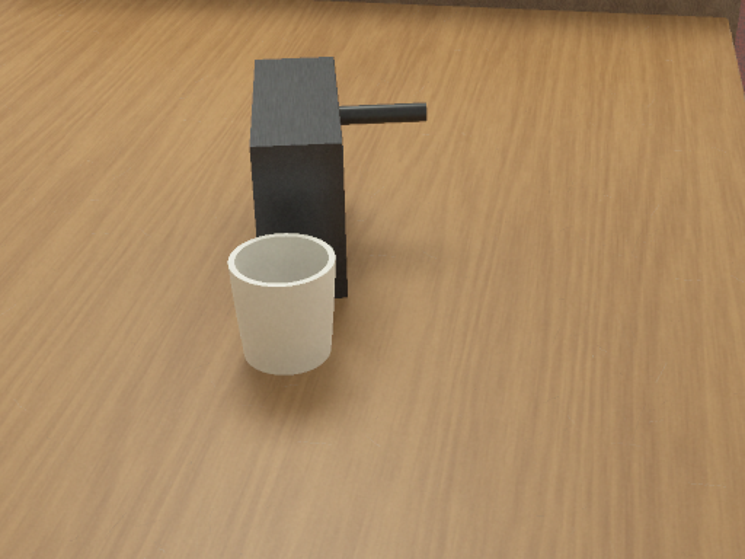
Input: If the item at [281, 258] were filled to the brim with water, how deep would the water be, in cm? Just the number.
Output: 5.7
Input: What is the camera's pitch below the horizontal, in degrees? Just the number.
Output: 31
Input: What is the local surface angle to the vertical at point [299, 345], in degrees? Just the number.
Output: 5
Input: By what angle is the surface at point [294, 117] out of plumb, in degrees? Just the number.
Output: 90
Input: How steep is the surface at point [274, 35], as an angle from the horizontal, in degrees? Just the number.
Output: 0
